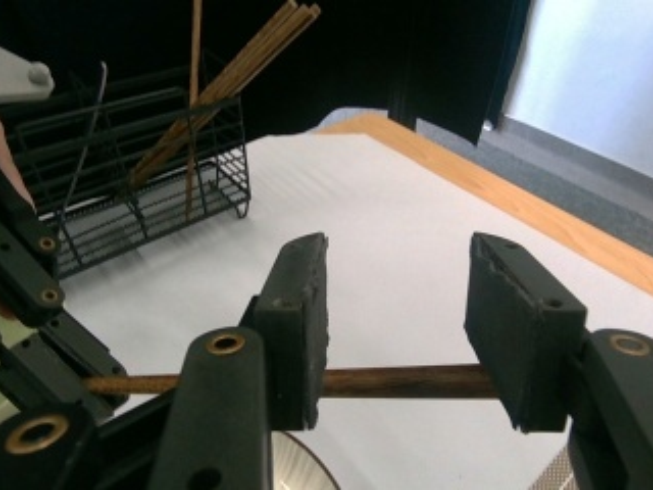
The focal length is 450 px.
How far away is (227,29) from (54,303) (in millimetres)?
1181

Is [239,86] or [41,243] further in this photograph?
[239,86]

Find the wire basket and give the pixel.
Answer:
(133,192)

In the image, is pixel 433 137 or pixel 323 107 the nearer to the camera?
pixel 323 107

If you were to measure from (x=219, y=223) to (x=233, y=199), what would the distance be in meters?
0.032

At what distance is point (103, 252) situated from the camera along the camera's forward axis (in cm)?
40.9

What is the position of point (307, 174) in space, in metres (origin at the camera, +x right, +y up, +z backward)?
(-0.021, 0.081, -0.511)

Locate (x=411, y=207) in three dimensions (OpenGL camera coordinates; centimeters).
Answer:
(9.0, 4.0, -46.1)

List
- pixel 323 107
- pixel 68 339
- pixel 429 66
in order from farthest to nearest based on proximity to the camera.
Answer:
1. pixel 323 107
2. pixel 429 66
3. pixel 68 339

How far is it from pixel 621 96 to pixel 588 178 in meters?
0.308

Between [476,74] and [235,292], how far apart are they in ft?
4.108

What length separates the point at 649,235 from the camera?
4.547ft

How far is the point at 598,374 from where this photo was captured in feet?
0.200

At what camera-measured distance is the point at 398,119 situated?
1.615 metres

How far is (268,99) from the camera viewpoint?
140.8 centimetres

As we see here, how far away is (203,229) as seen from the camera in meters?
0.439

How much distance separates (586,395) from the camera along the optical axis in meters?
0.064

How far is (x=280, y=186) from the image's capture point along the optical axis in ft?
1.617
